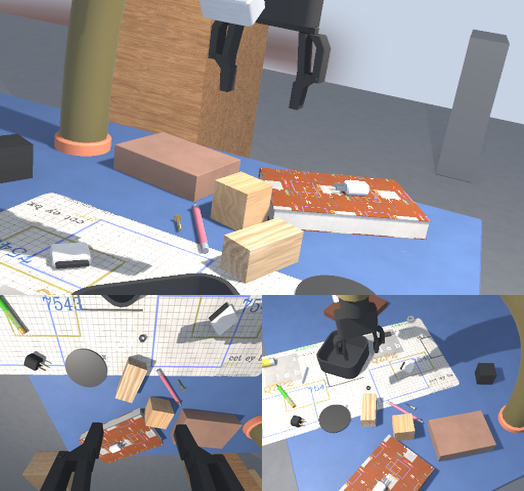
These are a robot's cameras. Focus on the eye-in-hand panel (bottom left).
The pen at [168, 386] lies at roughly 33.6 centimeters from the camera.
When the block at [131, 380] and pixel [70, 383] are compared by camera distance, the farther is pixel [70, 383].
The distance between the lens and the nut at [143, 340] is 27.8 centimeters.
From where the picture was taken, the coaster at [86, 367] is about 31.4 centimeters away.
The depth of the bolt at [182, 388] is 34.2 centimeters.
